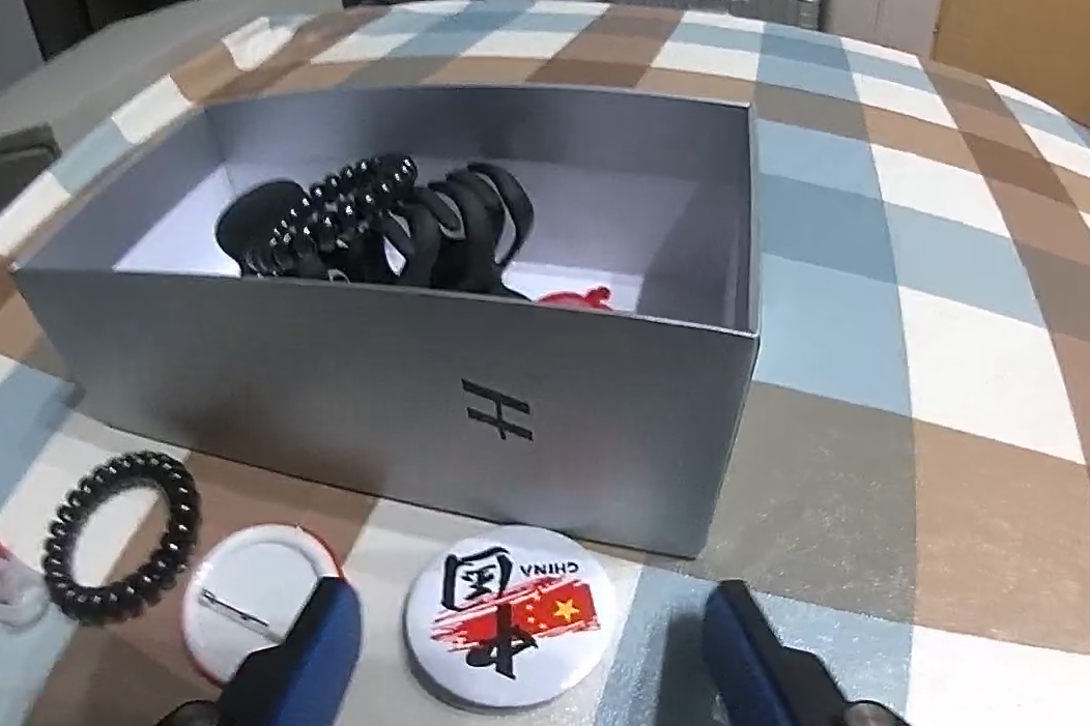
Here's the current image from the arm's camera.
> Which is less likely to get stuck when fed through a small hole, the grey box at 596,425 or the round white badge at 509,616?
the round white badge
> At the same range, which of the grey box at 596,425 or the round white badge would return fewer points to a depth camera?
the round white badge
